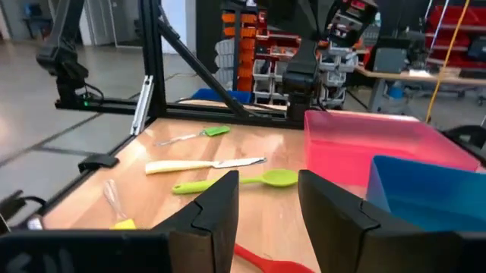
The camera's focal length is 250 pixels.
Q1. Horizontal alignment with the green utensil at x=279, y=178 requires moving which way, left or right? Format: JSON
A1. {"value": "right"}

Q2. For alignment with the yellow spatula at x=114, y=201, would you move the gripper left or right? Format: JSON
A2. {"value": "left"}

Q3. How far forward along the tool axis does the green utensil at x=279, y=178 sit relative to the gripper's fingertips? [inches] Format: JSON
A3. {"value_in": 10.0}

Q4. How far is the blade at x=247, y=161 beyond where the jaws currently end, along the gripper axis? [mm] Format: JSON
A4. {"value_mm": 315}

